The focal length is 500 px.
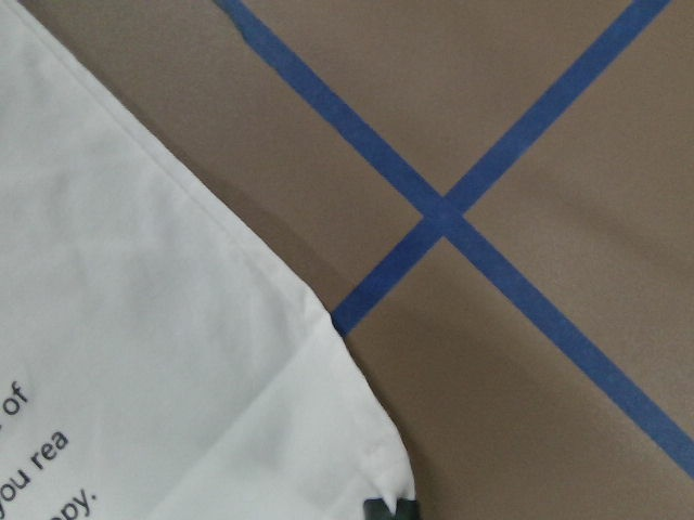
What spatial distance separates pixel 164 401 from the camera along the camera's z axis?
0.613 ft

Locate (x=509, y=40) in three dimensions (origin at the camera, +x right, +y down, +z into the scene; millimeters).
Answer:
(60, -81, 187)

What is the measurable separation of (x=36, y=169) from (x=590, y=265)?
0.693 ft

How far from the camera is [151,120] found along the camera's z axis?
19.3cm

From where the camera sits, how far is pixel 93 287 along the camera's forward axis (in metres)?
0.189

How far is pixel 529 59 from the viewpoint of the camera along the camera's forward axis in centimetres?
18.6

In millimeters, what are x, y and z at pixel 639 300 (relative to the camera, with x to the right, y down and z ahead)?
(106, 15, 182)

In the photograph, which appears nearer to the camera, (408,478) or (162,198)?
(408,478)

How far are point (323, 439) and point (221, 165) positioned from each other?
108 millimetres

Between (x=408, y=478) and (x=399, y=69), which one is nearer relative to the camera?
(x=408, y=478)

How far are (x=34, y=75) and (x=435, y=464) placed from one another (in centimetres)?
21.2

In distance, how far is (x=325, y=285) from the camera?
0.617ft

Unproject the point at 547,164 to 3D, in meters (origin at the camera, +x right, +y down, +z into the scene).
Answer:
(0.073, -0.035, 0.185)

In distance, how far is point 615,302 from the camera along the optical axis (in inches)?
7.18

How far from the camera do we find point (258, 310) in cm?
18.5

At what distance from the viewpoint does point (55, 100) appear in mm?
192

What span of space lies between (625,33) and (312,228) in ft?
0.447

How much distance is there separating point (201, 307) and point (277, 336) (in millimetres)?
31

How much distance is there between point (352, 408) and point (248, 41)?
143 millimetres

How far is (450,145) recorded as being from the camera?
0.187 meters
